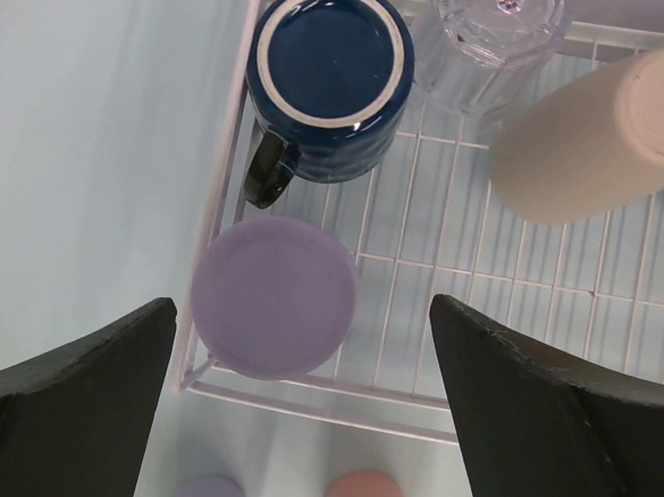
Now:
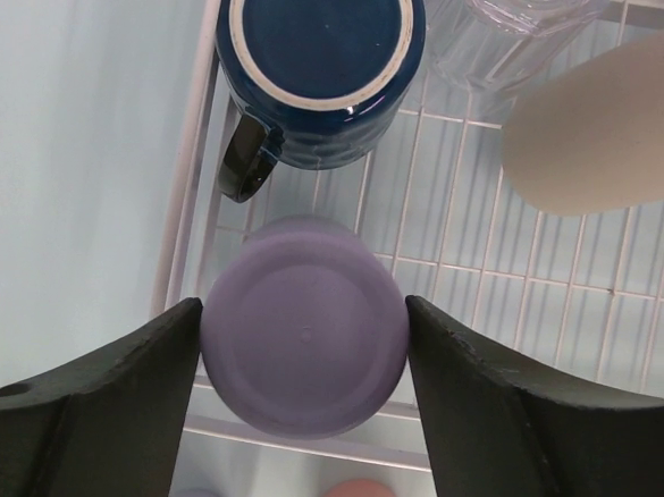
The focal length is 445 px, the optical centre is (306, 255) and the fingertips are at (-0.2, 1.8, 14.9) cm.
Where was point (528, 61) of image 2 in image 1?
[503, 90]
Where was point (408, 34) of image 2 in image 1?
[399, 67]
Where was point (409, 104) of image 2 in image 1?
[408, 128]
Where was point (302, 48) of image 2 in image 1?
[314, 78]
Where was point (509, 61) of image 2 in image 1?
[486, 90]
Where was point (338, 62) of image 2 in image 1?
[343, 90]
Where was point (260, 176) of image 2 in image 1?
[279, 186]
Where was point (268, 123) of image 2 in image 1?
[286, 138]
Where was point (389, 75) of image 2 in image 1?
[385, 99]
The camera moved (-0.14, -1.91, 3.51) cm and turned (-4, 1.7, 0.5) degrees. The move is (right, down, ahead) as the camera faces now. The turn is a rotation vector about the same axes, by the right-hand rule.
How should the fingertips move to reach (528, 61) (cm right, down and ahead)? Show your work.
Match in image 1: (503, 90)
Lens distortion: small
Corrected for the turn = (503, 90) rotated by (4, -1.7, -0.5) degrees = (491, 54)
Parallax in x = 491 - 528 = -37 px
Pixels from centre = 491 - 306 = 185 px
Depth = (focal length * move right - pixels from centre * move ahead) / parallax = (445 * (-0.14) - 185 * 3.51) / (-37) = (-62.3 - 649.35) / (-37) = -711.65 / (-37) = 19.2 cm
Right of the camera ~ 9.7 cm
Down from the camera ~ -8.5 cm
From the fingertips = (right, down, depth) - fingertips = (9.7, -8.5, 19.2) - (-0.2, 1.8, 14.9) = (9.9, -10.3, 4.3) cm
If I closed now, would that point be between the fingertips? no
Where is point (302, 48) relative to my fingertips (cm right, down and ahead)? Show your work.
Match in image 1: (314, 78)
Lens distortion: small
Corrected for the turn = (314, 78) rotated by (4, -1.7, -0.5) degrees = (299, 41)
Parallax in y = 41 - 48 = -7 px, too small to triangulate
Depth by eye ~ 16.8 cm
Right of the camera = (x - centre x) * depth / focal length = (302 - 306) * 16.8 / 445 = -0.2 cm
Down from the camera = (y - centre y) * depth / focal length = (48 - 255) * 16.8 / 445 = -7.8 cm
From the fingertips = (right, down, depth) - fingertips = (-0.2, -7.8, 16.8) - (-0.2, 1.8, 14.9) = (0.0, -9.6, 1.9) cm
If I closed now, would that point be between the fingertips? no
